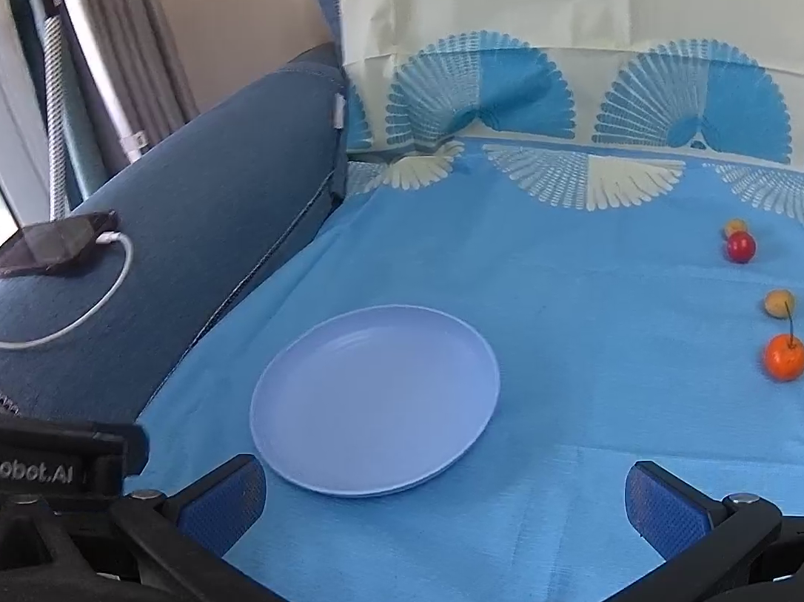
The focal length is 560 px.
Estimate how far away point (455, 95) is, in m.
0.671
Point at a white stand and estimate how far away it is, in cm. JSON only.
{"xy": [82, 32], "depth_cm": 63.1}
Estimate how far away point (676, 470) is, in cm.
34.5
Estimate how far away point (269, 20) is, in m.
0.855
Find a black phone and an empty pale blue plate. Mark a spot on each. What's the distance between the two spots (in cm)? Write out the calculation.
Black phone: pixel (49, 244), depth ≈ 38.6 cm
Empty pale blue plate: pixel (375, 396), depth ≈ 43.1 cm
Offset across the image ≈ 31.4 cm
Depth offset = 43.1 - 38.6 = 4.5 cm
Distance = √(offset across the image² + depth offset²) = √(31.4² + 4.5²) = 31.7 cm
